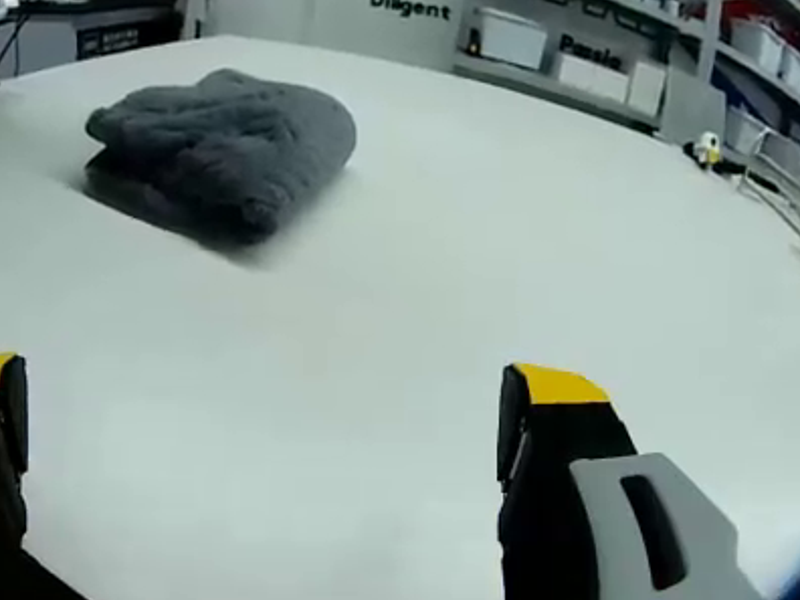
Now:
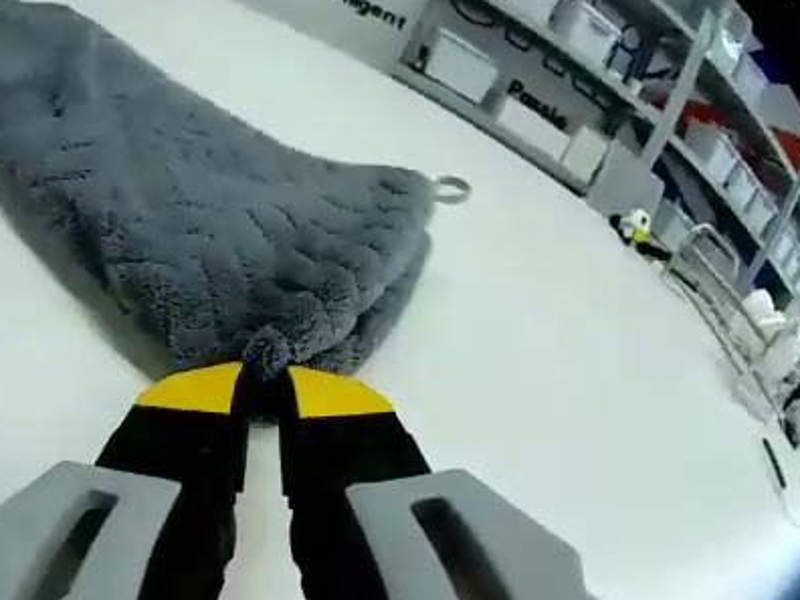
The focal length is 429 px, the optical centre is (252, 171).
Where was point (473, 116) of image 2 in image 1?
[538, 84]
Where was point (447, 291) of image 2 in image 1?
[578, 257]
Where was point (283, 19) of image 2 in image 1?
[336, 41]
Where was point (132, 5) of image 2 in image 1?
hidden
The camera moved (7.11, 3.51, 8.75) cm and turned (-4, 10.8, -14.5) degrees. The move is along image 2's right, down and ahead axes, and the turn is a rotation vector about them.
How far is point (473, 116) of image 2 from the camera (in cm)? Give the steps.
In image 1: (538, 84)
Lens distortion: too large to triangulate
Depth ≈ 199.1 cm
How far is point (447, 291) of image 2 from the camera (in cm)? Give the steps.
In image 1: (578, 257)
Lens distortion: too large to triangulate
Depth ≈ 24.4 cm
